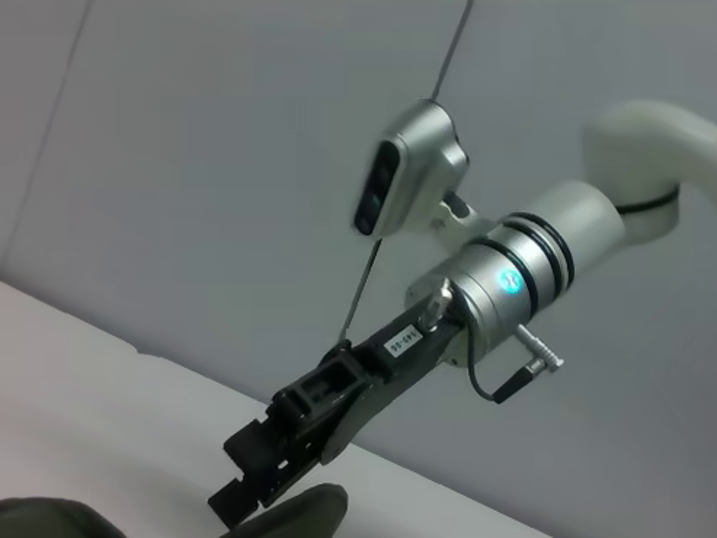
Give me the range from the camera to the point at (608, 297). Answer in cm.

81.2 centimeters from the camera.

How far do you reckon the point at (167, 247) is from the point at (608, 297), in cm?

roughly 44.0 centimeters

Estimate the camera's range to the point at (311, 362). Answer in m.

I'd say 0.882 meters.

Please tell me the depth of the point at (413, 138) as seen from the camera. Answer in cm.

Somewhere near 56.3 centimeters.

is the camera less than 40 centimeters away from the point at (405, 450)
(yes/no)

No.

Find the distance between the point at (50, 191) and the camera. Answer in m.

Around 0.950 meters.

